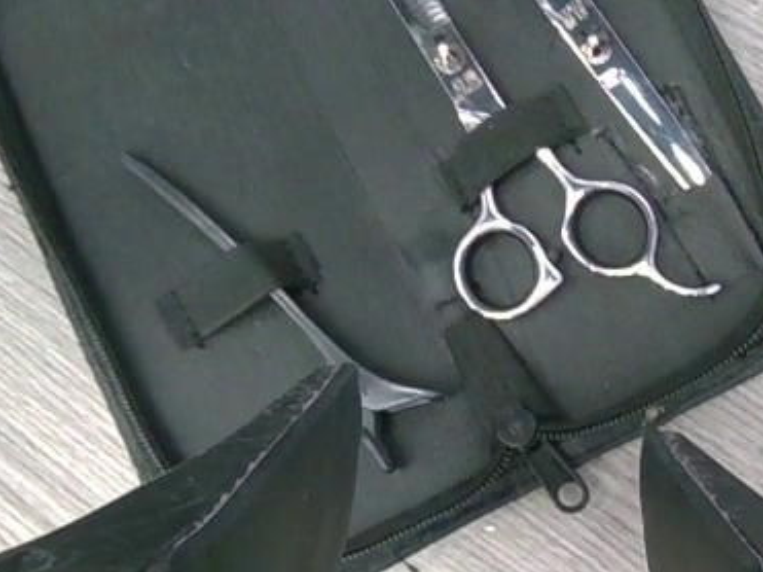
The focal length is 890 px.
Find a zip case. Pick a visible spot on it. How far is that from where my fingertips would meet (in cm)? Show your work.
Where the fingertips would meet: at (486, 447), depth: about 14.9 cm
Zip case: at (303, 75), depth: about 26.2 cm
Forward = object depth - fingertip depth = 26.2 - 14.9 = 11.3 cm
Right of the fingertips: about -5.6 cm
Down from the fingertips: about -9.7 cm
Total distance = sqrt(forward^2 + right^2 + down^2) = sqrt(11.3^2 + (-5.6)^2 + (-9.7)^2) = 15.9 cm
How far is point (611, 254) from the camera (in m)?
0.242
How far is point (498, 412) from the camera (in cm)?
24.0
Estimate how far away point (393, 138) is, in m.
0.255
